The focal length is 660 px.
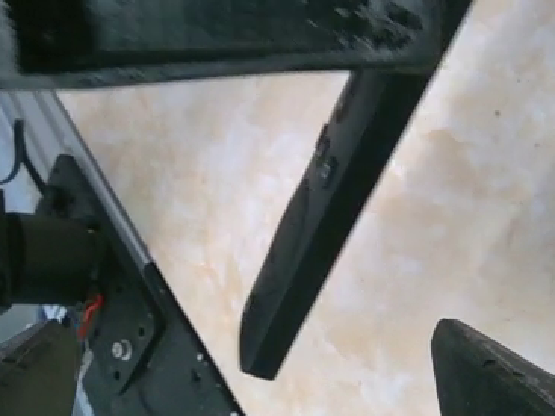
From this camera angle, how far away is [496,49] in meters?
0.27

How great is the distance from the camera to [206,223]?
0.39 metres

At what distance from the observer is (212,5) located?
0.12m

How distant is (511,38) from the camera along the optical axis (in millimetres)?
262

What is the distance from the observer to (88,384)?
1.497 feet

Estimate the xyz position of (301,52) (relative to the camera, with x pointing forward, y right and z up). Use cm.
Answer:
(12.3, 0.4, 2.9)

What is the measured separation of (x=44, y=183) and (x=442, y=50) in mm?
470

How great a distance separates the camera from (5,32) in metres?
0.12

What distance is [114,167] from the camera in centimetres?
47.9

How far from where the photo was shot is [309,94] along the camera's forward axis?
34.1 centimetres

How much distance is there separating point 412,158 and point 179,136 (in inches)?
7.16

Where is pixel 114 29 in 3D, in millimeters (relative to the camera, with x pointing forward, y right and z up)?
(122, -30, 33)

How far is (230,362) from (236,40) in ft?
0.88

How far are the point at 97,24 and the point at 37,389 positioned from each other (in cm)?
6.8

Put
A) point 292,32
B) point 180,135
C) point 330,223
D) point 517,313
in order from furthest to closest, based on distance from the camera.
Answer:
point 180,135 > point 517,313 > point 330,223 > point 292,32

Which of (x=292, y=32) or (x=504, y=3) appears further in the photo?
(x=504, y=3)

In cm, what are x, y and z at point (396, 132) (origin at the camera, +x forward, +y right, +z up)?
(13.7, 2.5, 1.6)

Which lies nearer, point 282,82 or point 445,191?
point 445,191

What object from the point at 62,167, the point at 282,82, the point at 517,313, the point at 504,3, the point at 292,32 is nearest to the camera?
the point at 292,32

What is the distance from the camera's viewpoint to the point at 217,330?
0.37m

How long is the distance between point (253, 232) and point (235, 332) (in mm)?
57

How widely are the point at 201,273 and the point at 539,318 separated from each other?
0.676ft

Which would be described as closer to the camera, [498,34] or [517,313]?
[517,313]
